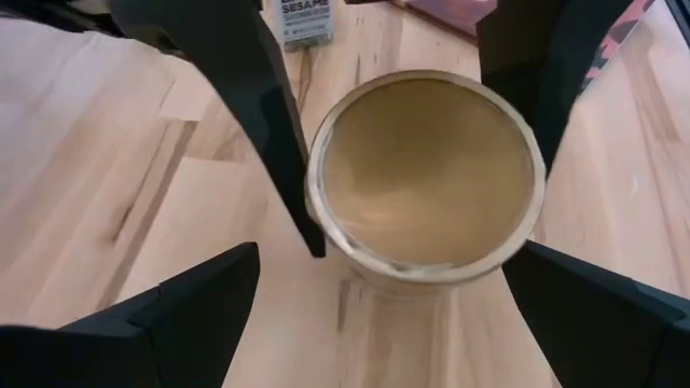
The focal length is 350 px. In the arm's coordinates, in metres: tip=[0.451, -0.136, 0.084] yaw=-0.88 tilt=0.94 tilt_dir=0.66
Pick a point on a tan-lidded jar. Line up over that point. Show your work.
Tan-lidded jar: at (427, 171)
Spot straight below the gripper: (380, 258)
Gap right in the picture: about 0.011 m
Gap up in the picture: about 0.015 m
Picture right, in the arm's axes = (cos(yaw), sin(yaw)) = (cos(-0.88), sin(-0.88)) = (0.637, -0.771)
Picture up, in the arm's axes = (-sin(yaw), cos(yaw)) = (0.771, 0.637)
Move = gap right * picture right + gap up * picture up = 0.011 * (0.637, -0.771) + 0.015 * (0.771, 0.637) = (0.019, 0.001) m
Goal = tip + move = (0.451, -0.136) + (0.019, 0.001) = (0.470, -0.135) m
Distance to move = sqrt(0.019^2 + 0.001^2) = 0.019 m
Already lined up (within 0.02 m)? 0.019 < 0.02, so yes
